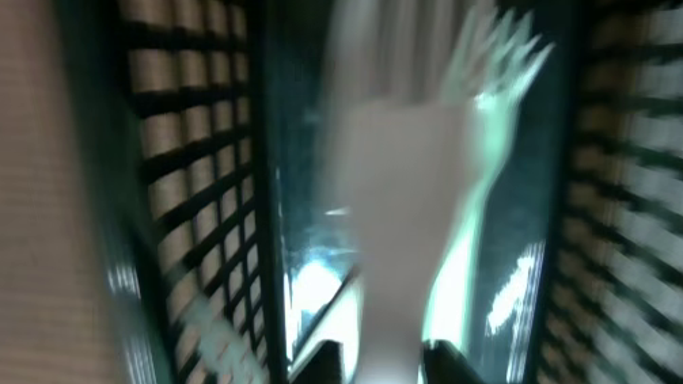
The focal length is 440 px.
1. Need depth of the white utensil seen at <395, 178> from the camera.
Approximately 14.2 cm.
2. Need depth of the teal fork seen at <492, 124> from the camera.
Approximately 13.9 cm.
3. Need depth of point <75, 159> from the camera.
Approximately 16.7 cm.
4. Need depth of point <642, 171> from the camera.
Approximately 11.0 cm.
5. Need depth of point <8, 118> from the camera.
Approximately 16.5 cm.
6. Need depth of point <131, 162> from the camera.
Approximately 8.2 cm.
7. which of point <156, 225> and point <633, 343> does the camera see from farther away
Point <633, 343>.
